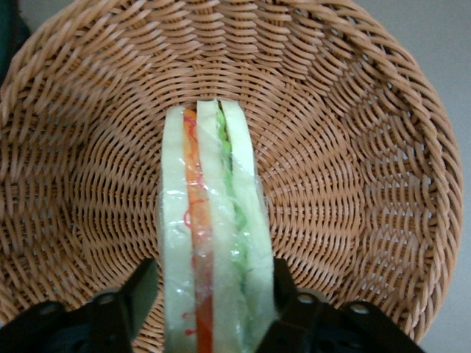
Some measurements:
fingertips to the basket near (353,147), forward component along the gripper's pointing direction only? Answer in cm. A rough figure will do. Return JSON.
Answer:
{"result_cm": 5}
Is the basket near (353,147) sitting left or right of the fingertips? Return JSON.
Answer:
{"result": "right"}
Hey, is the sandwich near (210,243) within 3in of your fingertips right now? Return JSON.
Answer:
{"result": true}
